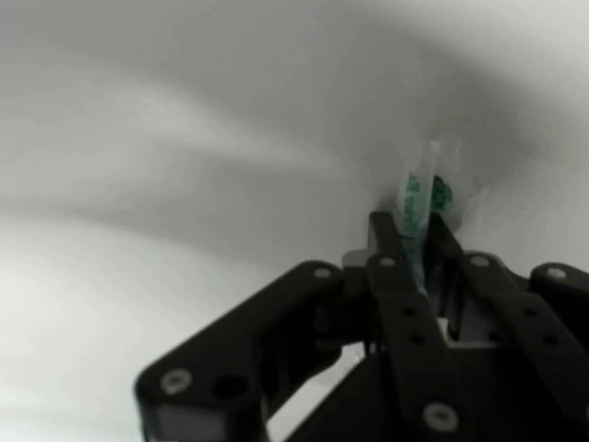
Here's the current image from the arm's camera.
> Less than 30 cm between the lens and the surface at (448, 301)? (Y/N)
Y.
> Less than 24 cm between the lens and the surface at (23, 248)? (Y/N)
Y.
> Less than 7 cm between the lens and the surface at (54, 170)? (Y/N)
N.
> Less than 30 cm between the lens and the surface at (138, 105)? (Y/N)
Y.
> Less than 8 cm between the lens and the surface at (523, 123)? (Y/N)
N.
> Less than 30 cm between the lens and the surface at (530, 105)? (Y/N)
Y.
